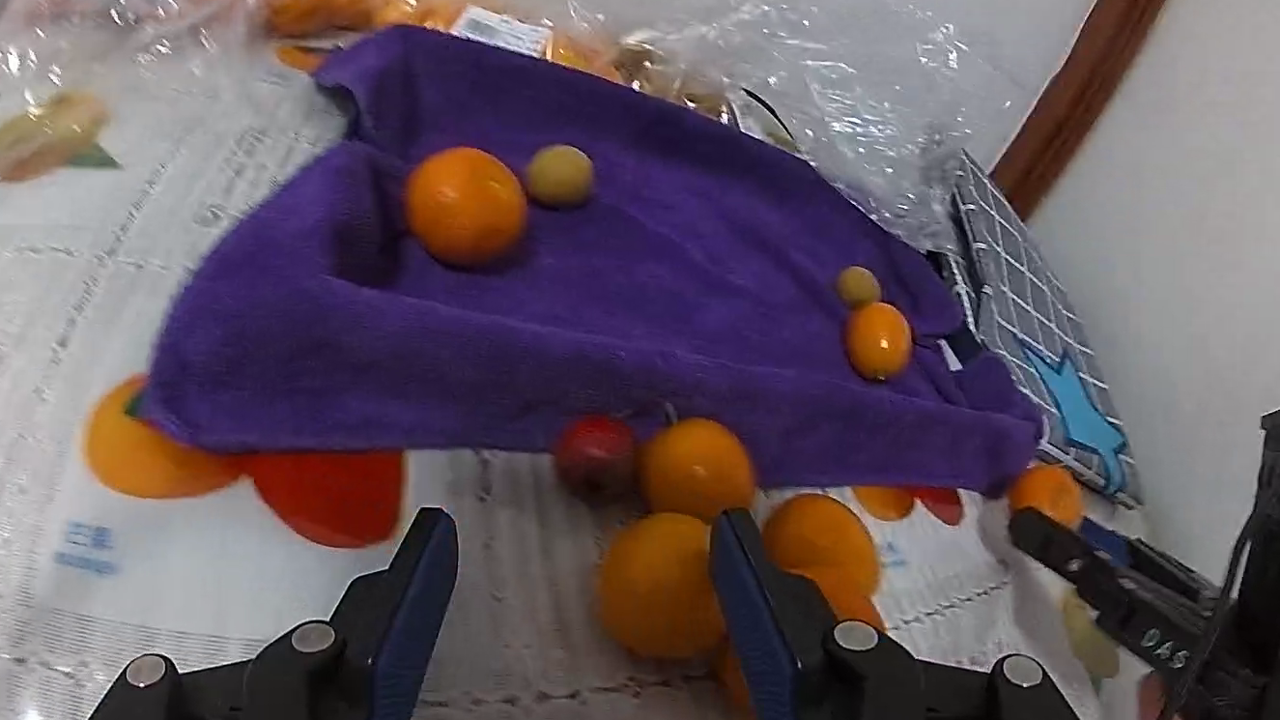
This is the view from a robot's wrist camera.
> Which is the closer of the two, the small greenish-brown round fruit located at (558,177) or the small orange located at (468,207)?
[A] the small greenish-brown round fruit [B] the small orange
B
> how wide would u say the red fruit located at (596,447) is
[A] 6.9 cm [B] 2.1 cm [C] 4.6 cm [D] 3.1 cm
B
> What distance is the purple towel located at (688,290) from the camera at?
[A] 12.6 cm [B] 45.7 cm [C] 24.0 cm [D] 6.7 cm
C
